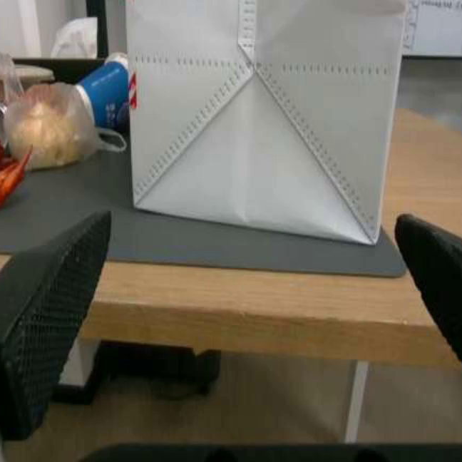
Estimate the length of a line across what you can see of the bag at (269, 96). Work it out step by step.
Physical size ≈ 18.2 cm
Opposite edges: (131, 96), (395, 96)
Apparent size = 395 − 131 = 264 px
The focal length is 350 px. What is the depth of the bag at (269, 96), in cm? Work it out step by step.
Distance from the camera = focal length × physical size / apparent size = 350 × 18.2 / 264 = 24.1 cm
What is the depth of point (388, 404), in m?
1.091
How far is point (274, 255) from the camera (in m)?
0.219
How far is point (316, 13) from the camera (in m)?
0.217
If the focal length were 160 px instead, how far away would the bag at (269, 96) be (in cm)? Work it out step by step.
Distance from the camera = focal length × physical size / apparent size = 160 × 18.2 / 264 = 11.0 cm
